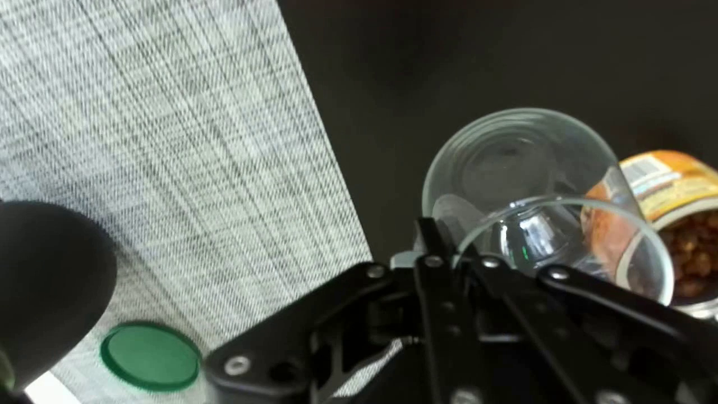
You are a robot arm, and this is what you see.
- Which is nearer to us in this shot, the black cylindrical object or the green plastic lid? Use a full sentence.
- Of the black cylindrical object and the green plastic lid, the lower depth value goes to the black cylindrical object.
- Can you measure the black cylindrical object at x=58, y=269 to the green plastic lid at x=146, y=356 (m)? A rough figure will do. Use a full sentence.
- Going straight from the black cylindrical object at x=58, y=269 to the green plastic lid at x=146, y=356 covers 0.16 m.
